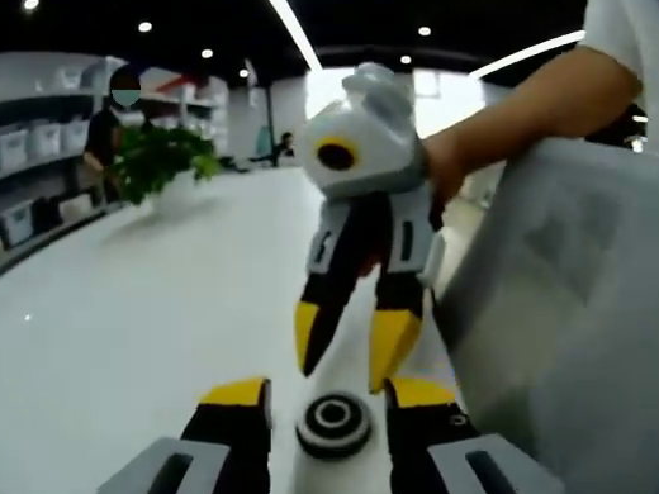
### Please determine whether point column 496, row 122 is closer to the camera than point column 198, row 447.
Nope

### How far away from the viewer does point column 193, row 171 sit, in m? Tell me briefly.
The camera sees point column 193, row 171 at a depth of 0.691m.

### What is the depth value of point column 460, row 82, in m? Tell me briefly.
Along the camera's viewing axis, point column 460, row 82 is 4.204m out.

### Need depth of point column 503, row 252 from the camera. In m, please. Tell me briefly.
In this image, the depth of point column 503, row 252 is roughly 0.192m.

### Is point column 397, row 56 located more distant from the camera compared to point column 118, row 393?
Yep

